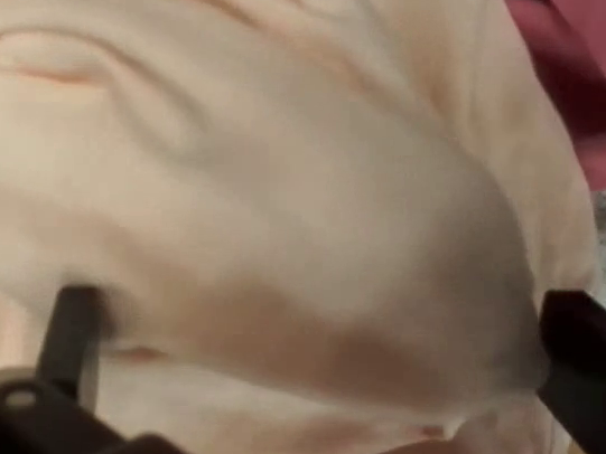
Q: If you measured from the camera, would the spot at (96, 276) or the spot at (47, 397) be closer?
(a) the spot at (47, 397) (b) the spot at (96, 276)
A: (a) the spot at (47, 397)
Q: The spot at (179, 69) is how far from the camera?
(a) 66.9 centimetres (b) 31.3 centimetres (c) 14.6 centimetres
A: (c) 14.6 centimetres
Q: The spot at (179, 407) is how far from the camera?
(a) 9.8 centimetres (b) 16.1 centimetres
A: (b) 16.1 centimetres
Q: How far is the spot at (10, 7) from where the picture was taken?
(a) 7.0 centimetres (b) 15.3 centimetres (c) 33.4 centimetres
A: (b) 15.3 centimetres
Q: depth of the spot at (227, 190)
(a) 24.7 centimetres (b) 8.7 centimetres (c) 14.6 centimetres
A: (c) 14.6 centimetres
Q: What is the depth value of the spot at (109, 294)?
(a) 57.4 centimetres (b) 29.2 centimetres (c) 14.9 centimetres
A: (c) 14.9 centimetres
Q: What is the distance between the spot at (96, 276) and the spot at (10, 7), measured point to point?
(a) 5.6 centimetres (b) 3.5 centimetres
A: (a) 5.6 centimetres
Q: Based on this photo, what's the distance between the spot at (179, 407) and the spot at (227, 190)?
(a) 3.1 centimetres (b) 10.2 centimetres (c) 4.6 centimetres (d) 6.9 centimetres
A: (c) 4.6 centimetres
